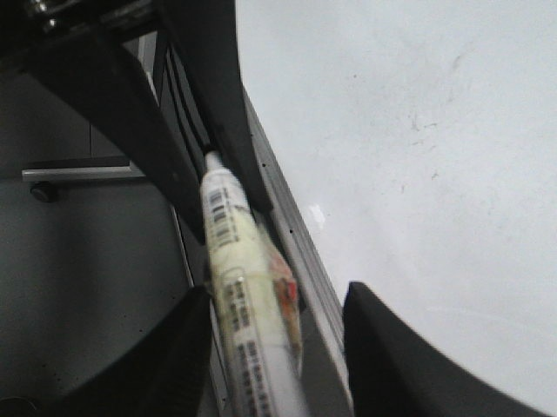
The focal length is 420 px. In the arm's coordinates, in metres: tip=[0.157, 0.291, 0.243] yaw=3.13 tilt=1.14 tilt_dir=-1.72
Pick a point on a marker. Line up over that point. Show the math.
Marker: at (239, 287)
Where the gripper would land: (284, 315)
Offset right in the picture ≈ -0.017 m
Offset up in the picture ≈ -0.007 m (measured in the arm's xy plane; from this camera angle, the point appears above the landing spot)
Picture right, in the arm's axes = (cos(yaw), sin(yaw)) = (cos(3.13), sin(3.13)) = (-1.000, 0.012)
Picture up, in the arm's axes = (-sin(yaw), cos(yaw)) = (-0.012, -1.000)
Move = offset right · picture right + offset up · picture up = -0.017 · (-1.000, 0.012) + (-0.007) · (-0.012, -1.000) = (0.017, 0.007) m
Goal = tip + move = (0.157, 0.291) + (0.017, 0.007) = (0.174, 0.298) m
Distance to move = √(0.017² + 0.007²) = 0.018 m
Already lined up (within 0.02 m)? 0.018 < 0.02, so yes
